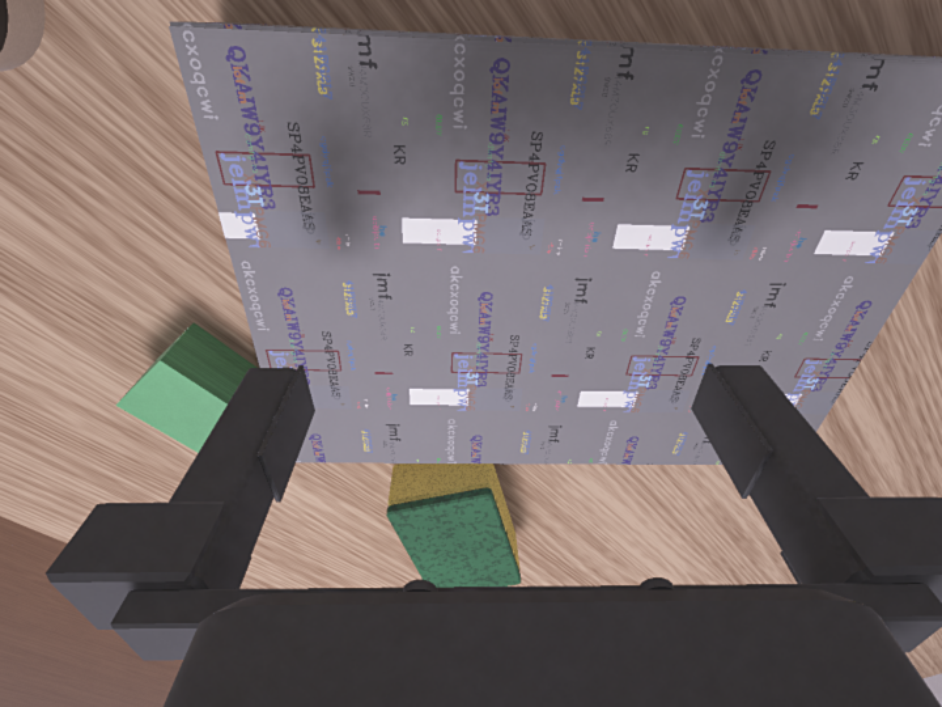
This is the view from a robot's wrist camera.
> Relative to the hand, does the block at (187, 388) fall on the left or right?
Left
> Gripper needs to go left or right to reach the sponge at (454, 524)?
Left
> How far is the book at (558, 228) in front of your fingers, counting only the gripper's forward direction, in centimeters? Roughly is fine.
5 centimeters
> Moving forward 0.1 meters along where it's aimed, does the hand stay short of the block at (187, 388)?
No
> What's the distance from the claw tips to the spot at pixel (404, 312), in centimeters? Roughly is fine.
6 centimeters
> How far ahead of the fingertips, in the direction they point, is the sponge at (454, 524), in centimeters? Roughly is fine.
5 centimeters
